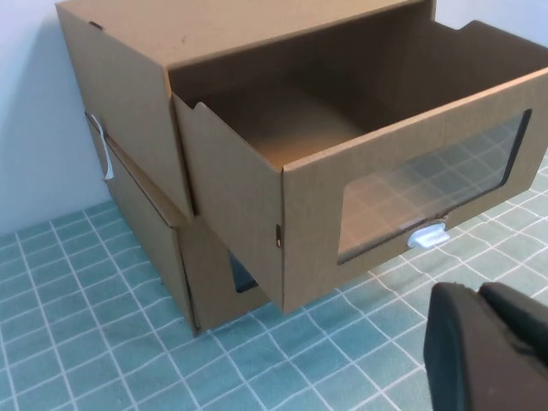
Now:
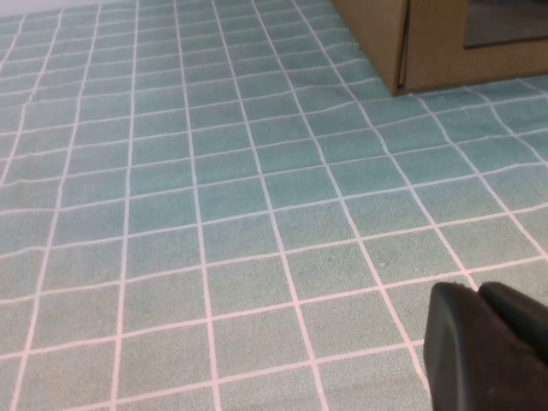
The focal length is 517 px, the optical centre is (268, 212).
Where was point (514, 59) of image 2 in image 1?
hidden
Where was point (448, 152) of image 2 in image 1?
[243, 393]
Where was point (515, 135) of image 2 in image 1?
[289, 359]
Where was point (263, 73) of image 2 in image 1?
[80, 333]
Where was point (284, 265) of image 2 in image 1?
out of view
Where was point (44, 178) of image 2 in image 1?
out of view
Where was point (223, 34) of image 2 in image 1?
[36, 289]
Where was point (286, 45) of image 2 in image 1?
[97, 292]
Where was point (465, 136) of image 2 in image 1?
[254, 370]
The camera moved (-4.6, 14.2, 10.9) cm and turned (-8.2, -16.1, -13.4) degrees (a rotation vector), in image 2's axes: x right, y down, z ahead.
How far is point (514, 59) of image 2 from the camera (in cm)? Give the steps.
Same point in image 1: hidden, so can't triangulate
Depth by eye ≈ 41.4 cm
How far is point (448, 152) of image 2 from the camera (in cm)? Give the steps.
Same point in image 1: (243, 393)
Lens distortion: small
Without the rotation = (243, 393) rotated by (8.2, 16.1, 13.4) degrees = (355, 322)
Parallax in y = 322 - 152 = 170 px
Pixels from centre = 322 - 212 = 110 px
Depth = (focal length * move down - pixels from centre * move ahead) / parallax = (517 * 14.2 - 110 * 10.9) / 170 = (7341.4 - 1199) / 170 = 6142.4 / 170 = 36.1 cm
